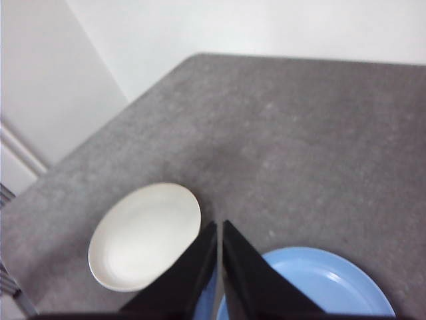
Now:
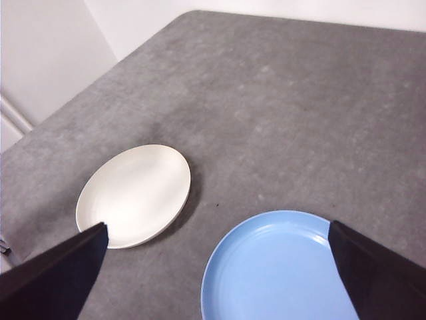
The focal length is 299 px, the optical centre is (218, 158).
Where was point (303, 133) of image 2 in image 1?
[310, 167]
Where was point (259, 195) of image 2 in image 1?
[270, 231]
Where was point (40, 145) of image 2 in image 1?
[54, 187]
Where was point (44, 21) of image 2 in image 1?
[59, 68]
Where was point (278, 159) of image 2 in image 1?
[287, 194]
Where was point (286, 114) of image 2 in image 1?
[292, 149]
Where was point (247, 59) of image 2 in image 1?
[251, 97]
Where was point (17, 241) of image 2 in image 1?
[30, 284]
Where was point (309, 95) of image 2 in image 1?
[313, 129]
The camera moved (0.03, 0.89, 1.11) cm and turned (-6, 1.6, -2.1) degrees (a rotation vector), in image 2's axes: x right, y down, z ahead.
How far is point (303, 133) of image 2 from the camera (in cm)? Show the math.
Same point in image 1: (310, 167)
Lens distortion: small
With the camera's turn undone = (310, 167) rotated by (6, -1.6, 2.1) degrees = (301, 139)
Disparity in y = 139 - 133 = 6 px, too small to triangulate
Estimated depth ≈ 50.8 cm
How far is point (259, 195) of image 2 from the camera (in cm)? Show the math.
Same point in image 1: (270, 231)
Lens distortion: small
With the camera's turn undone = (270, 231) rotated by (6, -1.6, 2.1) degrees = (258, 200)
Disparity in y = 200 - 195 = 5 px, too small to triangulate
Estimated depth ≈ 45.2 cm
